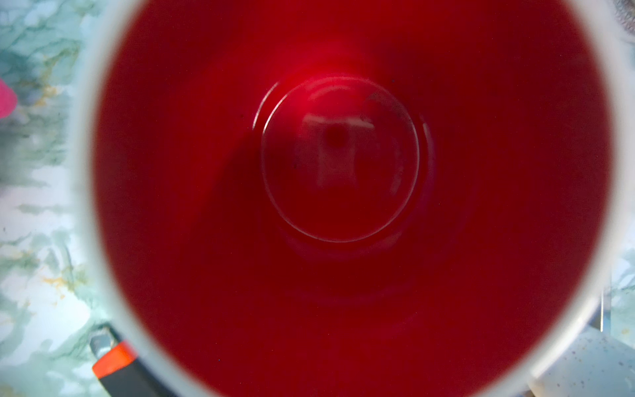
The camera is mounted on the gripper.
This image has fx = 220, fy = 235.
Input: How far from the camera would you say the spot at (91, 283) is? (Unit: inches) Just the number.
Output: 8.2
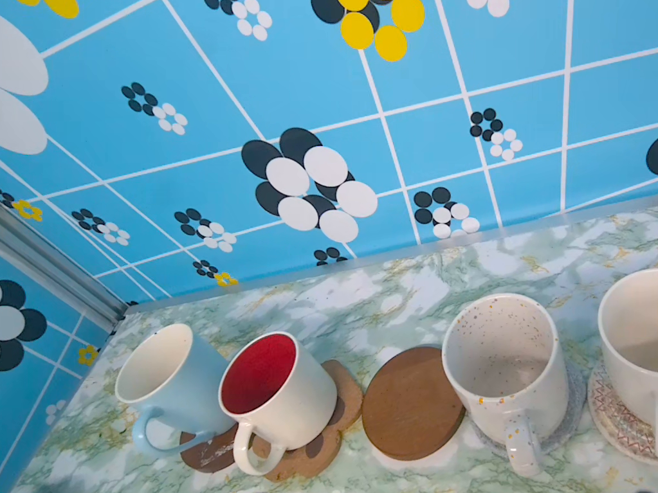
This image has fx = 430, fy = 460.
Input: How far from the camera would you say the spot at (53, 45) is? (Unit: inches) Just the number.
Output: 22.5
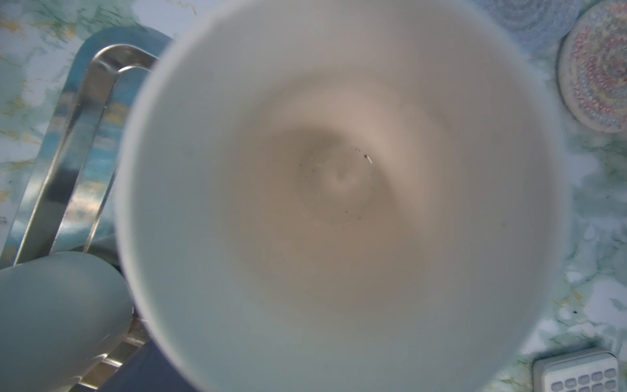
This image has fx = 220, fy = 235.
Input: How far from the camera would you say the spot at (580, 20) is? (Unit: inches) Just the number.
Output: 7.8
